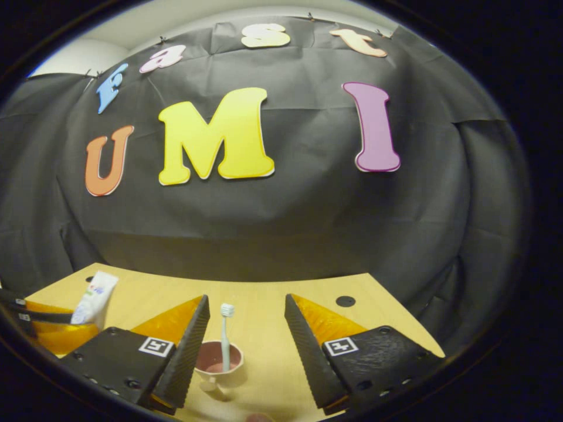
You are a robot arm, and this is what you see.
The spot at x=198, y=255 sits 52.0cm from the camera.
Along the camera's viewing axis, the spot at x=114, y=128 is 45.1cm out.
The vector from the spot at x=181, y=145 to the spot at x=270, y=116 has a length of 27.2cm.
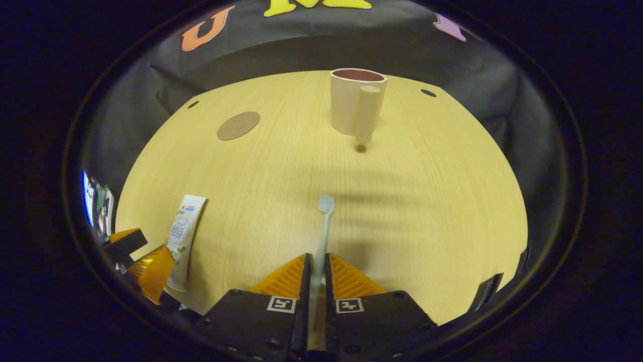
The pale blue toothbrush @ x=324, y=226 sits 16.4cm from the camera.
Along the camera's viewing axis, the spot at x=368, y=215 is 16.9cm out.
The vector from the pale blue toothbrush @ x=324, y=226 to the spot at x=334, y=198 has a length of 3.9cm.
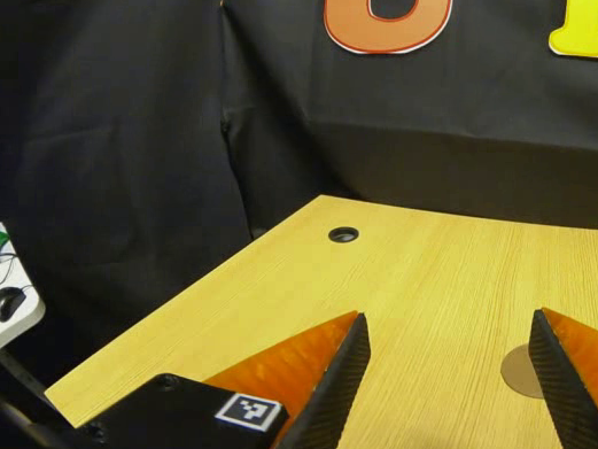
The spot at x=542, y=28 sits 43.3cm from the camera.
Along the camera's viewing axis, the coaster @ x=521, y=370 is 31.9cm out.
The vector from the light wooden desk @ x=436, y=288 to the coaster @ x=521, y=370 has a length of 19.4cm.
